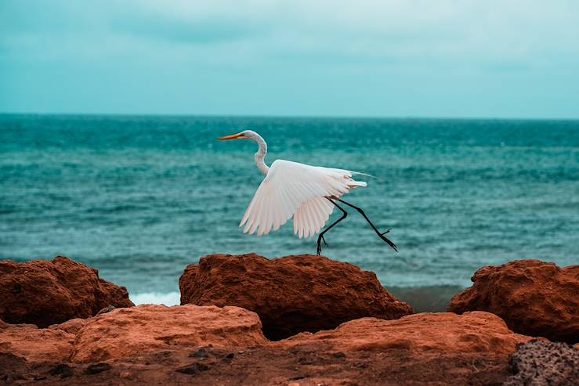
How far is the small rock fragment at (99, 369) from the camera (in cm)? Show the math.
Endpoints: (85, 371), (110, 365)
Physical span ≈ 13.6 cm
Apparent span = √((110 − 85)² + (371 − 365)²) = 26 px
Focal length ≈ 1440 px
Depth = focal length × physical span ÷ apparent span = 1440 × 13.6 ÷ 26 = 753.2 cm
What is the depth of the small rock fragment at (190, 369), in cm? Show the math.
Endpoints: (177, 372), (207, 365)
Physical span ≈ 15.7 cm
Apparent span = √((207 − 177)² + (372 − 365)²) = 31 px
Depth = focal length × physical span ÷ apparent span = 1440 × 15.7 ÷ 31 = 729.3 cm
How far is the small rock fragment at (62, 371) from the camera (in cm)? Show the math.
Endpoints: (49, 373), (73, 369)
Physical span ≈ 13.1 cm
Apparent span = √((73 − 49)² + (373 − 369)²) = 24 px
Depth = focal length × physical span ÷ apparent span = 1440 × 13.1 ÷ 24 = 786.0 cm
